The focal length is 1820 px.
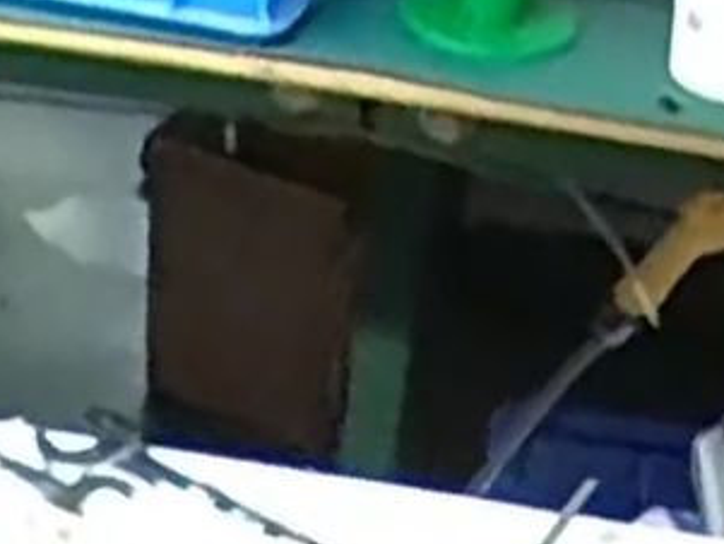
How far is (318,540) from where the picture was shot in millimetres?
664

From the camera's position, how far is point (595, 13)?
0.754 m

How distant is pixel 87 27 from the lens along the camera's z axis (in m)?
0.677

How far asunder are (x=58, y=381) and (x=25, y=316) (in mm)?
75

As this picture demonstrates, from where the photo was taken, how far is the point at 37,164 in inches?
77.84

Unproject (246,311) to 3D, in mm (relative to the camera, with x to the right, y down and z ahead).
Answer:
(-104, 35, 1644)

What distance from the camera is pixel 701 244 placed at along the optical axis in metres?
0.827

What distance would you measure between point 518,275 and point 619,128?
31.08 inches

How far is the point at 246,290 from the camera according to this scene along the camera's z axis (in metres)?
1.618

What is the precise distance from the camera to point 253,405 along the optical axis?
173.4 centimetres

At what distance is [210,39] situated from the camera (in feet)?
2.190

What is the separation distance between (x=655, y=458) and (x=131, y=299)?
75.8cm

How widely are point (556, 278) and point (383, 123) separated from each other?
73.1 cm

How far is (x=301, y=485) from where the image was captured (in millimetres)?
682

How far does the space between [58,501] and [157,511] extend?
3.8 cm

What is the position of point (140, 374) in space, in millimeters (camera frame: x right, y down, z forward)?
(-226, 104, 1879)

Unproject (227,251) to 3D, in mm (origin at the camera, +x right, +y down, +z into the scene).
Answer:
(-117, -18, 1593)

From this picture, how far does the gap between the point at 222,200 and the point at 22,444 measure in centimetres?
86.4
